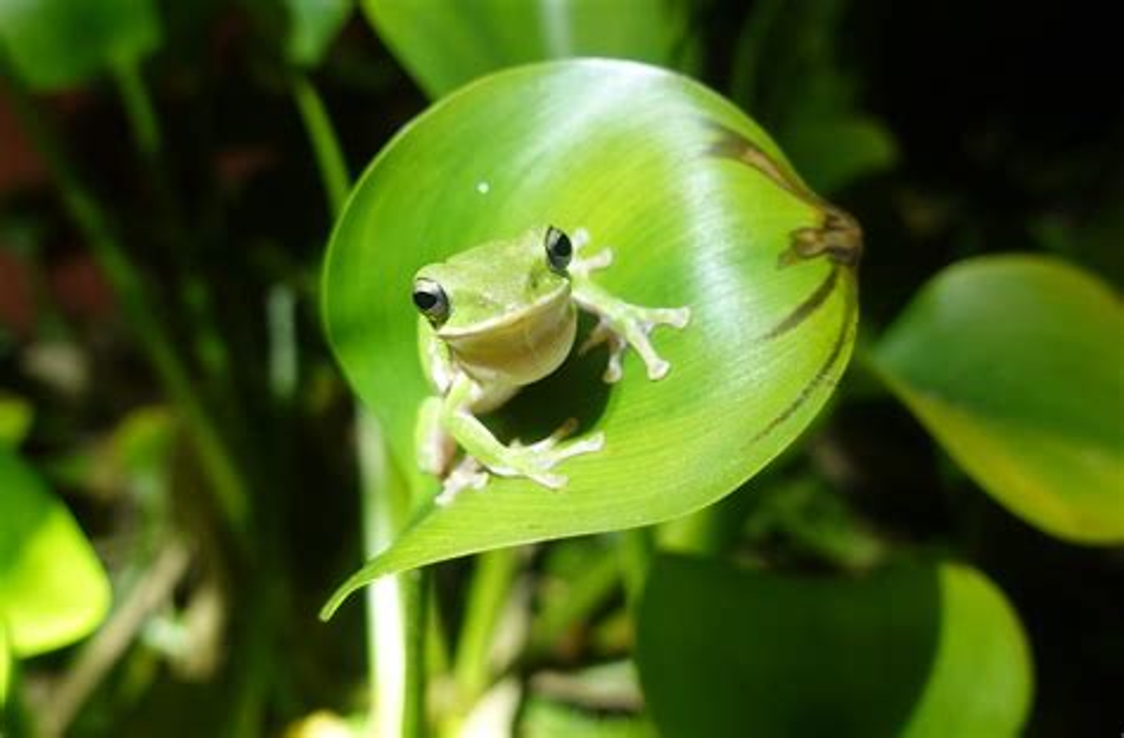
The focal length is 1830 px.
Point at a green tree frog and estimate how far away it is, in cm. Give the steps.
Pixel: (515, 350)
Edge pixels: (437, 501), (586, 233)
Apparent size = √((586 - 437)² + (501 - 233)²) = 307 px
True size ≈ 2.7 cm
Depth = focal length × true size / apparent size = 1830 × 2.7 / 307 = 16.1 cm
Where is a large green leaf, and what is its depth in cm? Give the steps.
Pixel: (665, 255)
Edge pixels: (328, 269), (854, 312)
Apparent size = √((854 - 328)² + (312 - 269)²) = 528 px
True size ≈ 4.5 cm
Depth = focal length × true size / apparent size = 1830 × 4.5 / 528 = 15.6 cm
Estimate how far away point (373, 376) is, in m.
0.165
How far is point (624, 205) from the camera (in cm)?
16.1
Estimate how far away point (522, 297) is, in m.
0.157
